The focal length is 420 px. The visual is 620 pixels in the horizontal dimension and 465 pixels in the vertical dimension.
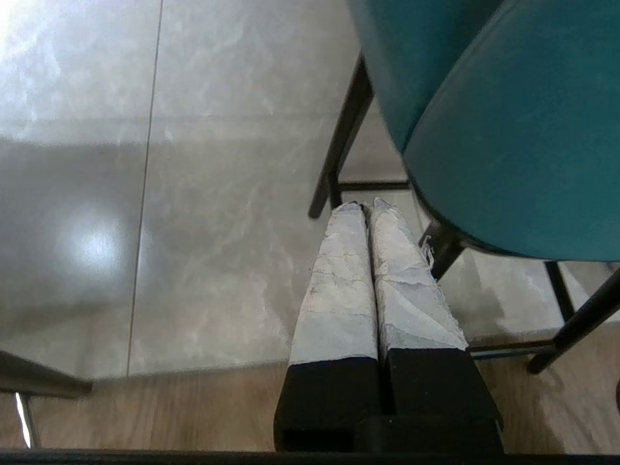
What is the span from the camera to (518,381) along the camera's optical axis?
0.782m

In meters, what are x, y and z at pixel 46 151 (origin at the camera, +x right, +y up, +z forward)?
(-0.585, 0.181, 0.956)

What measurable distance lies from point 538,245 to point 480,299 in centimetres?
64.2

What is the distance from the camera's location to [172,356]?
0.763 metres

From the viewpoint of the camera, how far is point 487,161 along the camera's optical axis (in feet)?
0.756

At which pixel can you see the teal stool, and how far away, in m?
[571,130], 0.184 m

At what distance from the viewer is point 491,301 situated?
33.77 inches

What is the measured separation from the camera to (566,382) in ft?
2.581

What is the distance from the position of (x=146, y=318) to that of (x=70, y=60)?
74.2 centimetres

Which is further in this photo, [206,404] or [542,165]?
[206,404]

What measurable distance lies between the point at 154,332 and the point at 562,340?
27.85 inches

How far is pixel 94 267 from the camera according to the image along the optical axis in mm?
834

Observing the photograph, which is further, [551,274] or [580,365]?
[580,365]

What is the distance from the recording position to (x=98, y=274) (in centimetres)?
82.7

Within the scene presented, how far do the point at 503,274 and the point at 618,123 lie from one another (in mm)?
790

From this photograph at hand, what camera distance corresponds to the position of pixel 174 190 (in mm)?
934

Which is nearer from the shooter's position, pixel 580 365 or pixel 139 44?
pixel 580 365

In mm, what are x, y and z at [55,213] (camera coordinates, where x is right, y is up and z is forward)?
(-524, 39, 883)
